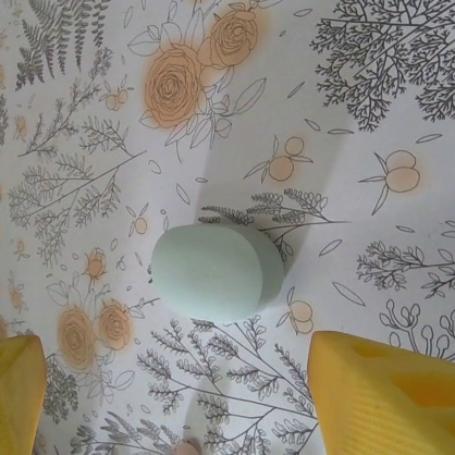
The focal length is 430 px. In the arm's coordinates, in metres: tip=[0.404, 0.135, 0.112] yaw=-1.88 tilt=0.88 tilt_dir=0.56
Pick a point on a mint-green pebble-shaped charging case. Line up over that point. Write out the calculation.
Mint-green pebble-shaped charging case: pixel (218, 272)
Where the gripper would land: (344, 296)
Gap right in the image ~ -0.040 m
Gap up in the image ~ 0.009 m
Image right, in the arm's axes = (cos(yaw), sin(yaw)) = (cos(-1.88), sin(-1.88)) = (-0.304, -0.953)
Image up, in the arm's axes = (-sin(yaw), cos(yaw)) = (0.953, -0.304)
Move = gap right * image right + gap up * image up = -0.040 * (-0.304, -0.953) + 0.009 * (0.953, -0.304) = (0.021, 0.035) m
New position = tip + move = (0.404, 0.135) + (0.021, 0.035) = (0.425, 0.170) m
Distance to move = sqrt(0.021**2 + 0.035**2) = 0.041 m
Lined up to begin with (within 0.02 m)? 0.041 >= 0.02, so no
